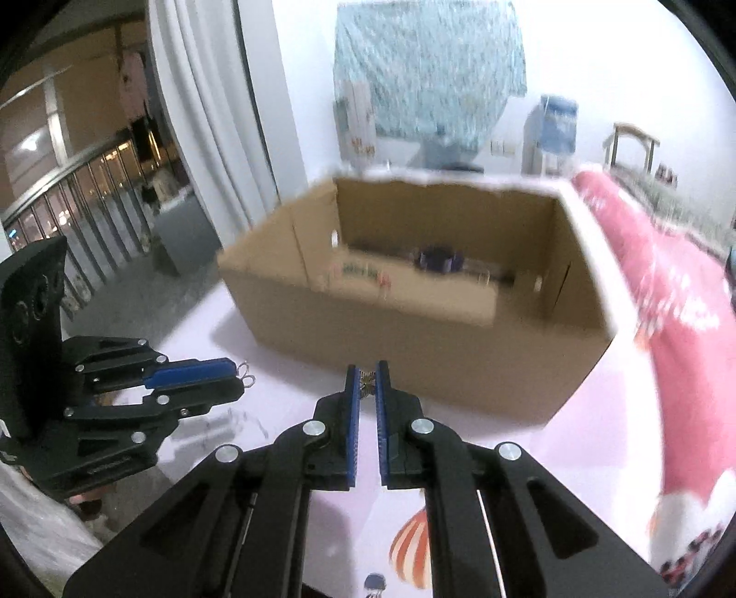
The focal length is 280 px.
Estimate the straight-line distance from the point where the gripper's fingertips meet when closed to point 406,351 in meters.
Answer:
0.063

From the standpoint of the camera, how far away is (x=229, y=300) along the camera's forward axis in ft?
1.210

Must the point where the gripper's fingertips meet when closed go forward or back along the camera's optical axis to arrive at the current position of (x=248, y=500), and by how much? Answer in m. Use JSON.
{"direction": "back", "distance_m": 0.068}

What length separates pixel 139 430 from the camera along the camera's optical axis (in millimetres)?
94

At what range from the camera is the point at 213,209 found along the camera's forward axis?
1.250m

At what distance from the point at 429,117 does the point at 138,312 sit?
2169 mm

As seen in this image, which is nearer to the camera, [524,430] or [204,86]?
[524,430]

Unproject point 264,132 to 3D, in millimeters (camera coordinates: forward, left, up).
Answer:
(1485, 648, 1103)

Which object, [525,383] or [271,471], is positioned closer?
[271,471]

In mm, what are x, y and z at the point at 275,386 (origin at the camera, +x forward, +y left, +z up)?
(258, 88, -80)

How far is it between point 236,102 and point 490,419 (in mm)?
1878

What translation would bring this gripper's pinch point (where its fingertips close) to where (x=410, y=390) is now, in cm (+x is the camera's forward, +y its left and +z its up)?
(9.6, -3.6, -3.4)

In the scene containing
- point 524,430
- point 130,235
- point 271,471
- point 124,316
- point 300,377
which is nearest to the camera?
point 271,471

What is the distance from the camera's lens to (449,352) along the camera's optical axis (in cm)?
16.7

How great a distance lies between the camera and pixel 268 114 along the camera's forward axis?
54.41 inches

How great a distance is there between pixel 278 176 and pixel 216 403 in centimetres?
187.2

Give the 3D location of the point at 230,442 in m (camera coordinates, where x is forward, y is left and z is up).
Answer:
(0.213, 0.122, -0.124)

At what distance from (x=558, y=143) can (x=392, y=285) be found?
1675 mm

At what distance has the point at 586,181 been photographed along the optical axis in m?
0.480

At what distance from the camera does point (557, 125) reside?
3.616ft

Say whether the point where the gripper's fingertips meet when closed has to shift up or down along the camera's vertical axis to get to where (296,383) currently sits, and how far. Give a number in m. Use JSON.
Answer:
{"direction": "down", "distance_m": 0.039}

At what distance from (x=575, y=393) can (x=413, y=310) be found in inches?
7.22

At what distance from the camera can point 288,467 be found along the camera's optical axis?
6.4 cm

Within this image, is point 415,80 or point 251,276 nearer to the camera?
point 251,276

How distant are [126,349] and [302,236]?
9.31 inches

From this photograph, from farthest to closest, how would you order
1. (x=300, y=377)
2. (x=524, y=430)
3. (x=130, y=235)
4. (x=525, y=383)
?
1. (x=130, y=235)
2. (x=300, y=377)
3. (x=524, y=430)
4. (x=525, y=383)

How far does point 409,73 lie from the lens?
4.547ft
